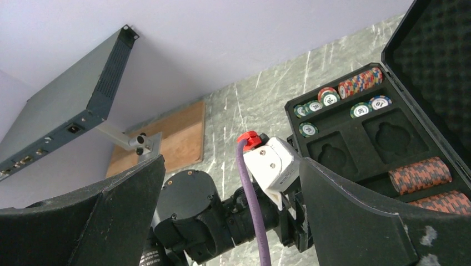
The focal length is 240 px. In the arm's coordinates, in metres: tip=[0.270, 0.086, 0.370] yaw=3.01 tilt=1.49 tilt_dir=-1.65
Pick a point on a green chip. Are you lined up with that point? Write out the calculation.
Green chip: pixel (308, 129)
Spot straight below the gripper: (350, 247)
Gap right in the image ≈ -0.021 m
Gap up in the image ≈ 0.217 m
Image right, in the arm's axes = (cos(yaw), sin(yaw)) = (cos(3.01), sin(3.01)) = (-0.991, 0.131)
Image up, in the arm's axes = (-sin(yaw), cos(yaw)) = (-0.131, -0.991)
Move = gap right * image right + gap up * image up = -0.021 * (-0.991, 0.131) + 0.217 * (-0.131, -0.991) = (-0.008, -0.218) m
New position = tip + move = (0.270, 0.086) + (-0.008, -0.218) = (0.262, -0.132) m
Length of the move = sqrt((-0.008)^2 + (-0.218)^2) = 0.218 m
Lined up (within 0.02 m)? 0.218 >= 0.02, so no
